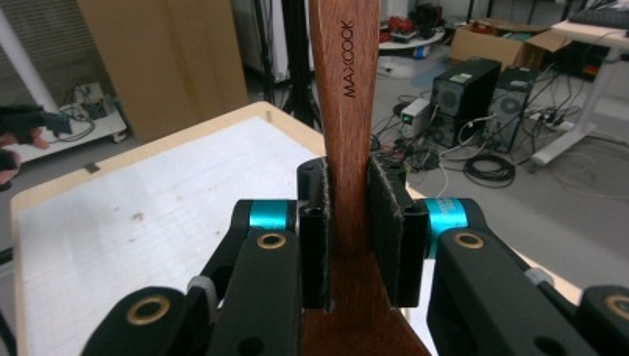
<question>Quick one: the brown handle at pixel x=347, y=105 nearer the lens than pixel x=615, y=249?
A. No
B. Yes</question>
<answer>B</answer>
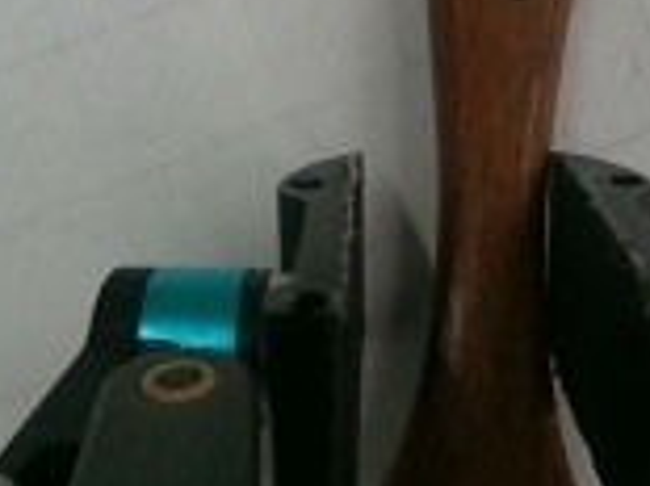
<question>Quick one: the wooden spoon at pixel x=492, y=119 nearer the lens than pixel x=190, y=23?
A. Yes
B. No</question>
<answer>A</answer>
